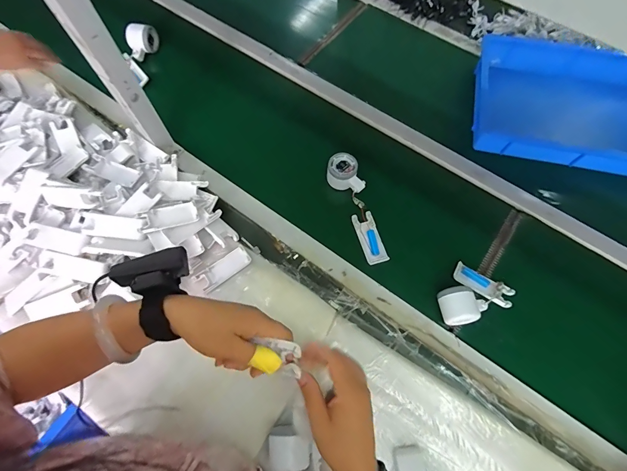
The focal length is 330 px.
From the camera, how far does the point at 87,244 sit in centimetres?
57.0

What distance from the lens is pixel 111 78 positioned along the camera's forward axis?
0.524 metres

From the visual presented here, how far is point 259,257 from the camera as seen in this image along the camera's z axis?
24.30 inches

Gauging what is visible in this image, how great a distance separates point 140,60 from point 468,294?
0.888 metres

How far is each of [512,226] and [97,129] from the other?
867 mm

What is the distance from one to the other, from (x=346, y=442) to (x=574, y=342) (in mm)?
491

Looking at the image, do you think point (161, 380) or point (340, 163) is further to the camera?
point (340, 163)

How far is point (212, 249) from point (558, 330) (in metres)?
0.645

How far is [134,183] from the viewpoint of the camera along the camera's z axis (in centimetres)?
61.8

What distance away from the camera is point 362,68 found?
33.30 inches

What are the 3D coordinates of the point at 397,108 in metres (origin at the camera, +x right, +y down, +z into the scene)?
(0.206, -0.311, 0.817)

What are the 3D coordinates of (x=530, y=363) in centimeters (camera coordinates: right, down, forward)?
(37.3, 21.9, 57.4)

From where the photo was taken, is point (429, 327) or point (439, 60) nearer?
point (429, 327)

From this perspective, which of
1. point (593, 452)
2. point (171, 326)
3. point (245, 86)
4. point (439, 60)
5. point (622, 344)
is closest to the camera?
point (171, 326)

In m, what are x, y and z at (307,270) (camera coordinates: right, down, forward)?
(-0.011, 0.065, 0.618)

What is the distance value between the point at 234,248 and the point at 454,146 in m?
0.534

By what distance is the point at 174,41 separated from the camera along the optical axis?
836 millimetres

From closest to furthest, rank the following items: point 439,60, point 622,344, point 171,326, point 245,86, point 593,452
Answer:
point 171,326
point 593,452
point 622,344
point 245,86
point 439,60

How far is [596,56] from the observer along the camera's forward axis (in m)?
0.774

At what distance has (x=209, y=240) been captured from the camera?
2.054ft

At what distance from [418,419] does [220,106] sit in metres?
0.723

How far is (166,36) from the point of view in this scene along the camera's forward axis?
0.837 meters

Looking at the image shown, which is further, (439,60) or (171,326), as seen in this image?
(439,60)
